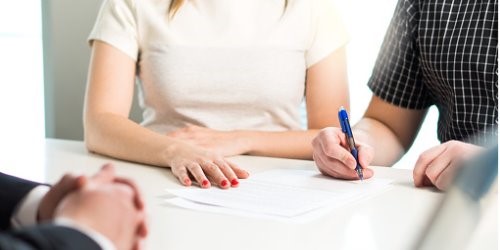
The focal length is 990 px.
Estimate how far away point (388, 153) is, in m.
2.21
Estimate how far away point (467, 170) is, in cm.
86.6
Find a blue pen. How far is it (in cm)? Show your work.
Pixel: (350, 139)
Endpoints: (340, 107), (362, 179)
Size in the image = sqrt((362 - 340)^2 + (179 - 107)^2) = 75 px
Real size ≈ 14.0 cm
Depth = focal length * real size / size in the image = 990 * 14.0 / 75 = 184.8 cm
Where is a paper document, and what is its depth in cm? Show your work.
Pixel: (282, 192)
Endpoints: (172, 202), (390, 182)
Size in the image = sqrt((390 - 172)^2 + (202 - 182)^2) = 219 px
Real size ≈ 36.7 cm
Depth = focal length * real size / size in the image = 990 * 36.7 / 219 = 165.9 cm
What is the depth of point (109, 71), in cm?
225.1
